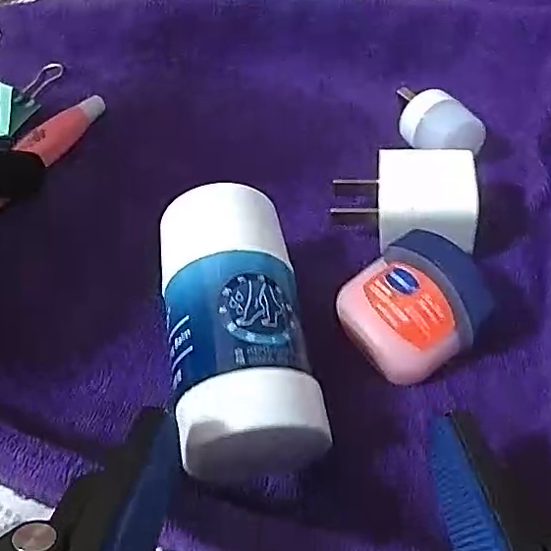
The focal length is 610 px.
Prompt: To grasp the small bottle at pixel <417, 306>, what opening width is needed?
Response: 38 millimeters

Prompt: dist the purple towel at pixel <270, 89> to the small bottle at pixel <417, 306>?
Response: 132 millimeters

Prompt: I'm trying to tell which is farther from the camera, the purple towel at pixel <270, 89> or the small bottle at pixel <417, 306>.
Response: the purple towel

